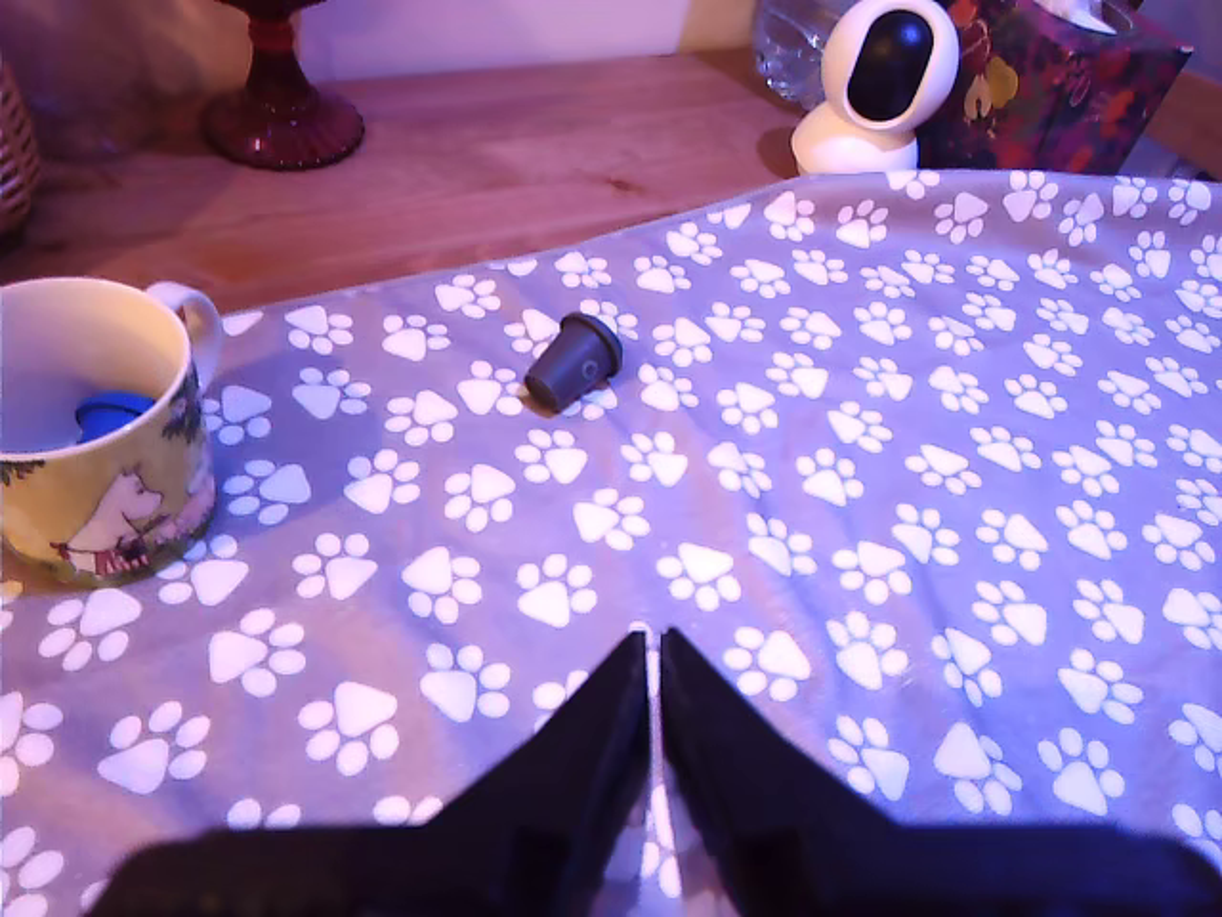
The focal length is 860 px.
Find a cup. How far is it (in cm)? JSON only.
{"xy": [107, 507], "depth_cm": 27.6}
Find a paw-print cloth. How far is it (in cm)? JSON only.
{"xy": [898, 453], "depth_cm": 41.6}
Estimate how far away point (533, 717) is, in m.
0.303
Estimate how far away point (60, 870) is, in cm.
25.0
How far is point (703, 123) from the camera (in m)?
0.602
